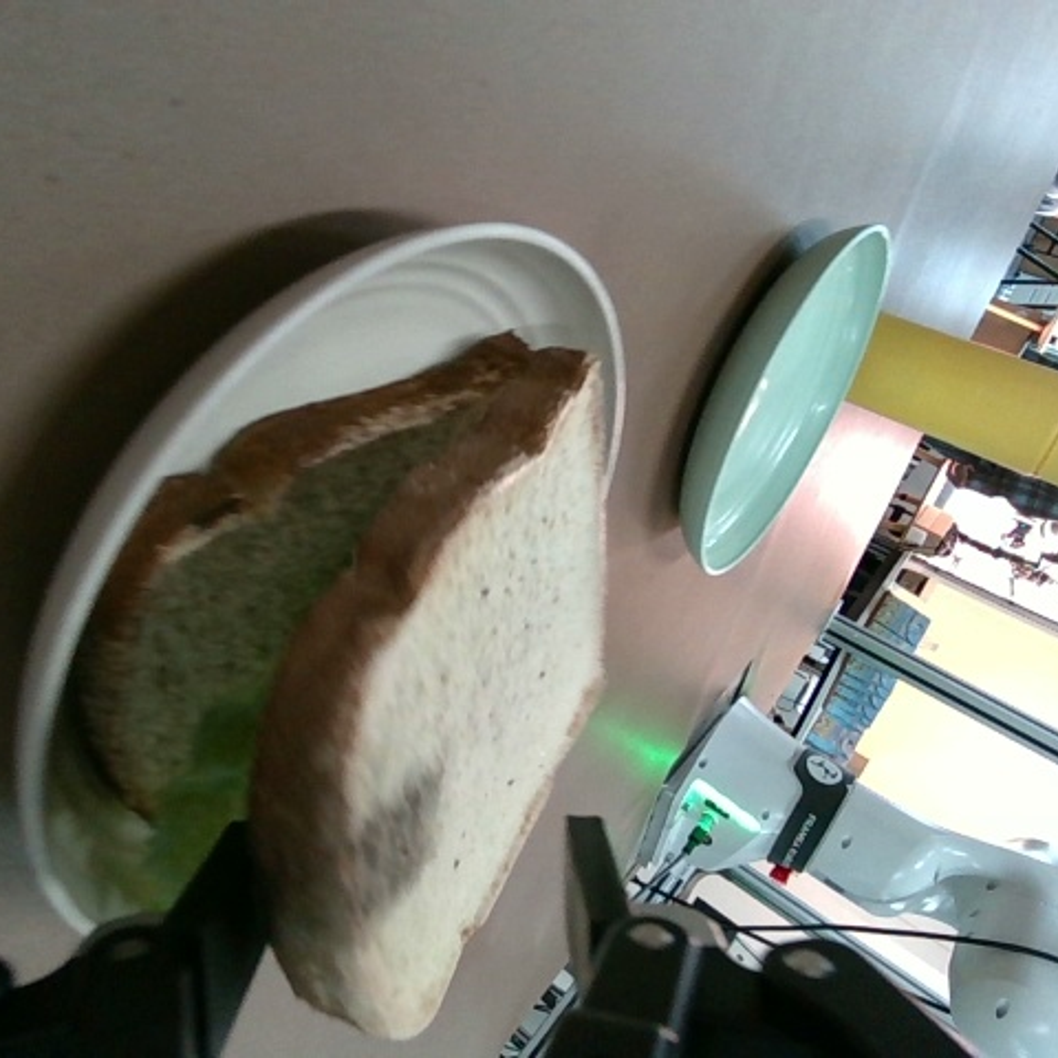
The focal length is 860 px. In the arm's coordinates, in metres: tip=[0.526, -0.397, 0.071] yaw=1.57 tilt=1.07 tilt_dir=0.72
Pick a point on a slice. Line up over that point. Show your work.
Slice: pixel (439, 677)
Spot straight below the gripper: (417, 858)
Gap right in the picture ≈ 0.019 m
Gap up in the picture ≈ 0.031 m
Picture right, in the arm's axes = (cos(yaw), sin(yaw)) = (cos(1.57), sin(1.57)) = (0.001, 1.000)
Picture up, in the arm's axes = (-sin(yaw), cos(yaw)) = (-1.000, 0.001)
Move = gap right × picture right + gap up × picture up = 0.019 × (0.001, 1.000) + 0.031 × (-1.000, 0.001) = (-0.031, 0.019) m
Target = tip + move = (0.526, -0.397) + (-0.031, 0.019) = (0.495, -0.378) m
Distance to move = √((-0.031)² + 0.019²) = 0.036 m
Already lined up (within 0.02 m)? 0.036 ≥ 0.02, so no
